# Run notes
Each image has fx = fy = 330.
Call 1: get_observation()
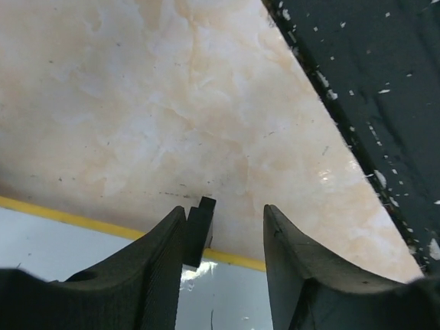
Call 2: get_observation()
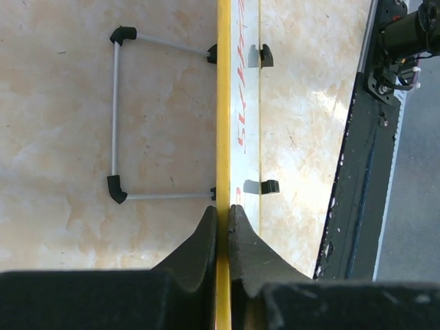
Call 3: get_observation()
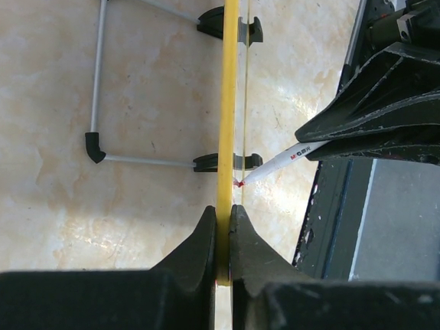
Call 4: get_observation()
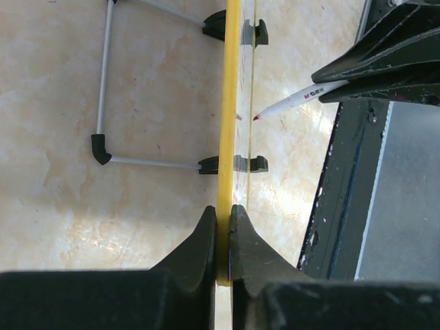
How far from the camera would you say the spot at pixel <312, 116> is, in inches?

approximately 17.7 in

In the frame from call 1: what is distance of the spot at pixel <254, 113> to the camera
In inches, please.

approximately 7.1 in

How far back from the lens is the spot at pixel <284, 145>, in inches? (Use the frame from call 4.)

approximately 16.3 in

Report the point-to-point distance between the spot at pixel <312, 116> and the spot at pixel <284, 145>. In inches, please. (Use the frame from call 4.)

approximately 2.8 in

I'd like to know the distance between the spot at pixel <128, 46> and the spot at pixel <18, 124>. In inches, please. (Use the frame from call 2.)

approximately 4.6 in

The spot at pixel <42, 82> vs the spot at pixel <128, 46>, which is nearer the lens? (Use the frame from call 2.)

the spot at pixel <42, 82>

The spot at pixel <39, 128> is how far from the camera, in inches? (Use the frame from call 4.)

approximately 10.0 in

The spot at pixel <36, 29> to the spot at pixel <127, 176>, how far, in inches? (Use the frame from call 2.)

approximately 5.5 in

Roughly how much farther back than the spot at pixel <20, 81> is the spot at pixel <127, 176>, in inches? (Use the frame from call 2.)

approximately 1.6 in

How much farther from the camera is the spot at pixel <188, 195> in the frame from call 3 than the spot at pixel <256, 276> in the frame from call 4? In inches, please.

10.2 in

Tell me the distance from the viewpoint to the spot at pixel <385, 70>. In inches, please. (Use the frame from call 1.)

approximately 6.4 in

